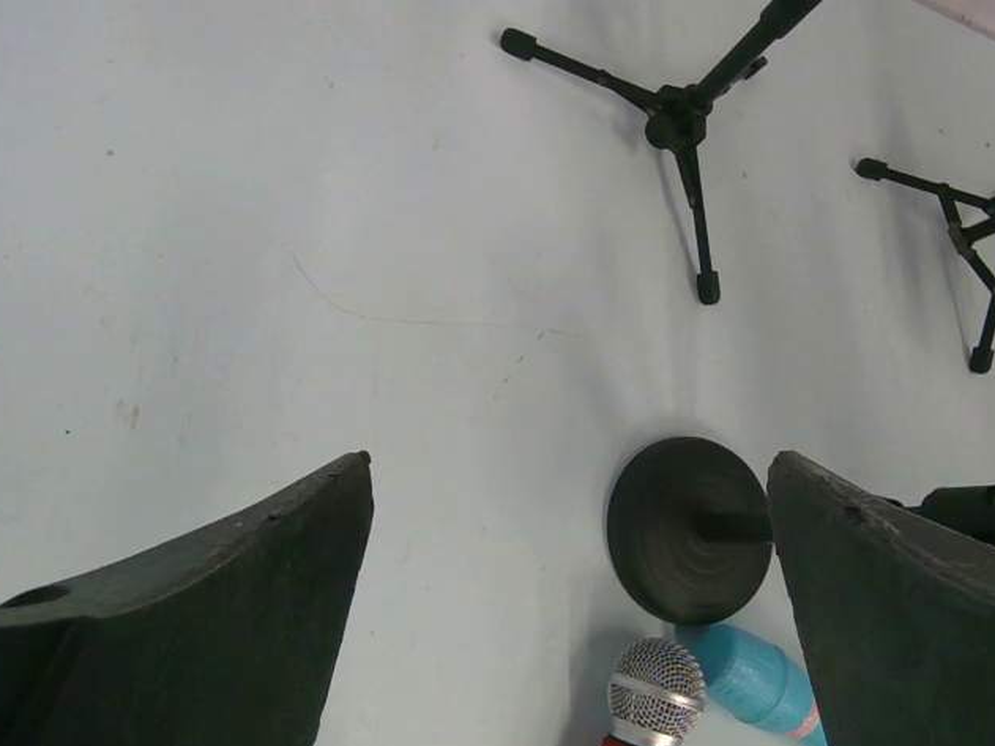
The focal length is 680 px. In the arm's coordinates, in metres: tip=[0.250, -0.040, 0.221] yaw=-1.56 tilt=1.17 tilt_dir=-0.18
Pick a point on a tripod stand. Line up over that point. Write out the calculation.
Tripod stand: at (675, 106)
Going straight down, the gripper lands at: (398, 520)
Offset right in the image ~ 0.152 m
Offset up in the image ~ 0.258 m
Image right, in the arm's axes = (cos(yaw), sin(yaw)) = (cos(-1.56), sin(-1.56)) = (0.011, -1.000)
Image up, in the arm's axes = (-sin(yaw), cos(yaw)) = (1.000, 0.011)
Move = offset right * image right + offset up * image up = 0.152 * (0.011, -1.000) + 0.258 * (1.000, 0.011) = (0.260, -0.149) m
New position = tip + move = (0.250, -0.040) + (0.260, -0.149) = (0.510, -0.189) m
Length of the move = sqrt(0.260**2 + (-0.149)**2) = 0.300 m
Lined up to begin with (within 0.02 m)? 0.300 >= 0.02, so no
